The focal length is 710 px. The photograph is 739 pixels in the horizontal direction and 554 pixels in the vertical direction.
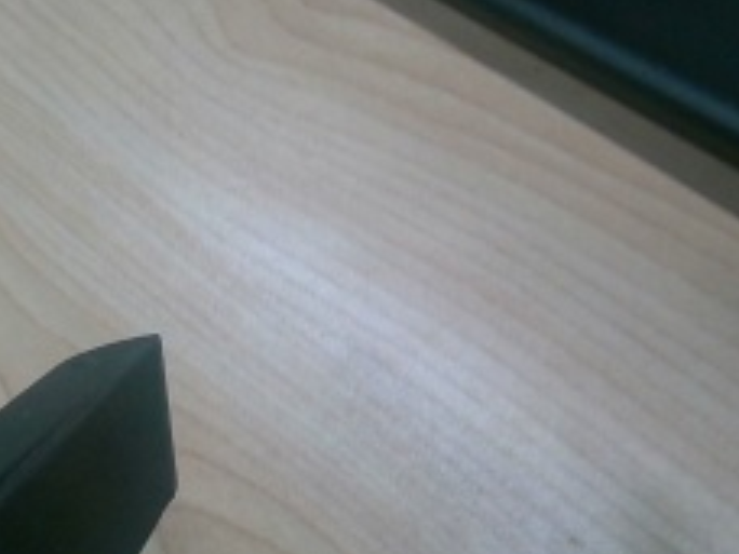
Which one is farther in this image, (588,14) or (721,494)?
(588,14)

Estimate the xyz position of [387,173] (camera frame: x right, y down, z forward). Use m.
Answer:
(0.005, -0.025, 0.172)

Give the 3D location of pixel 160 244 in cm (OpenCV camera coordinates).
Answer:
(-4.8, -0.7, 16.9)

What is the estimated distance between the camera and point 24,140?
19.3 centimetres

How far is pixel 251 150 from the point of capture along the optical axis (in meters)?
0.18

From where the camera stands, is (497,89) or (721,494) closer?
(721,494)

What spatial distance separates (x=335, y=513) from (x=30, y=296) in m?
0.09

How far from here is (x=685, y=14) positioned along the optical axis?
17.0 centimetres

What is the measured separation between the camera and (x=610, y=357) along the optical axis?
0.14 meters

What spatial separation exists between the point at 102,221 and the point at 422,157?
7.9 centimetres

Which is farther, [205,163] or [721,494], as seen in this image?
[205,163]

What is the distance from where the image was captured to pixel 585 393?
0.463 ft

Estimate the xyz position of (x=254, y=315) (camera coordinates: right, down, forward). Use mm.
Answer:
(-25, 9, 156)

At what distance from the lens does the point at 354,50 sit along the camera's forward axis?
0.20m

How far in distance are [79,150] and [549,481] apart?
0.14 metres

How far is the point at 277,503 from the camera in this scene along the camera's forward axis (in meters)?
0.14

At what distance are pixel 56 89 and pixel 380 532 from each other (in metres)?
0.15

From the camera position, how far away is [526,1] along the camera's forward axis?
0.572 feet

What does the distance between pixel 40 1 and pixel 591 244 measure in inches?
7.00

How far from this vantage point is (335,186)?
0.17m
